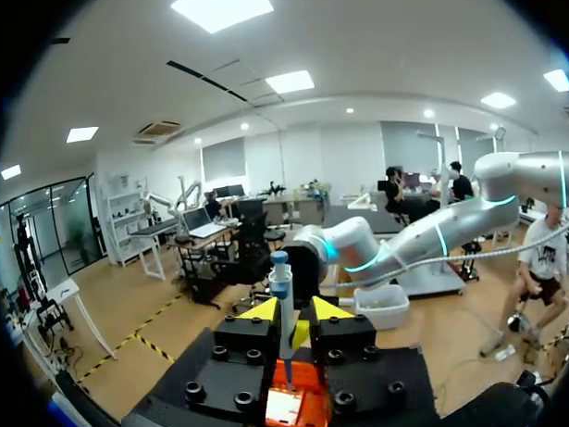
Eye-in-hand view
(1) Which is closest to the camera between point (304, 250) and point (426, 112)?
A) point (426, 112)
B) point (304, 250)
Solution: B
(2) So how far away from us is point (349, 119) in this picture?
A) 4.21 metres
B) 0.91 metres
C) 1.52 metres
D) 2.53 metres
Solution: A
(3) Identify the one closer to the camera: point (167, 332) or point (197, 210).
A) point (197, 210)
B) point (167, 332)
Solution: B
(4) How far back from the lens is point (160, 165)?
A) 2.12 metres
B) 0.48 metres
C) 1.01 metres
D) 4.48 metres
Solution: D
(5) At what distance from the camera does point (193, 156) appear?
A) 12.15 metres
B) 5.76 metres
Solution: B
